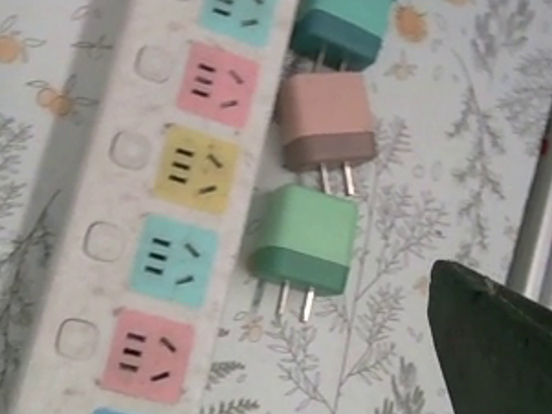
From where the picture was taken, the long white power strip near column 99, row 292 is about 30 centimeters away.
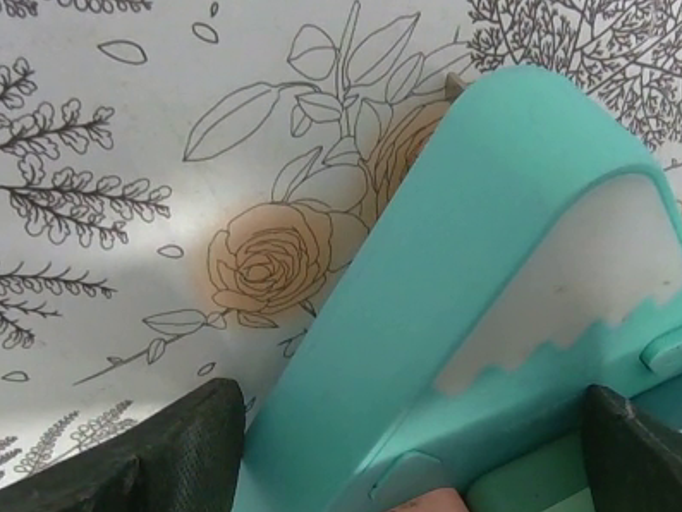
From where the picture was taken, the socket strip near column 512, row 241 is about 10 centimeters away.
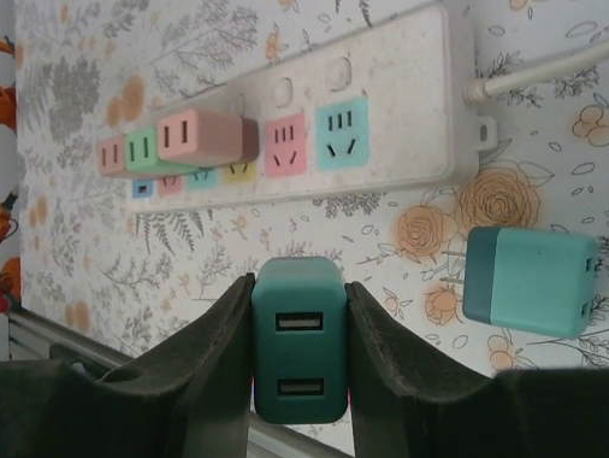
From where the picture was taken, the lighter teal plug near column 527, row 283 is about 18 centimeters away.
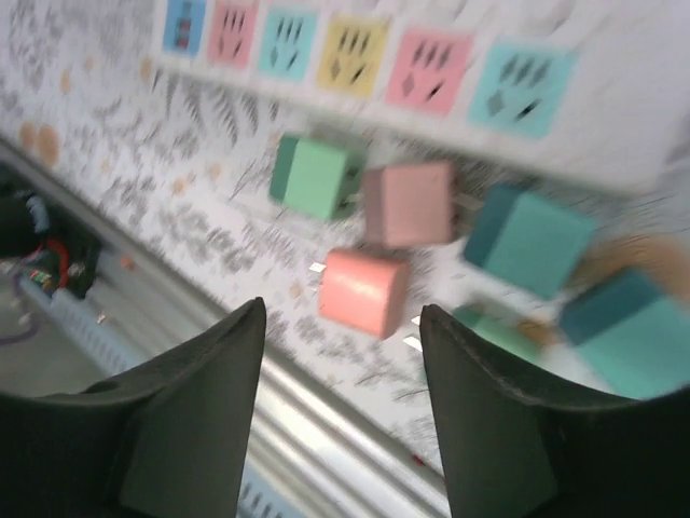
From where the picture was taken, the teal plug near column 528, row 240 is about 18 centimeters away.
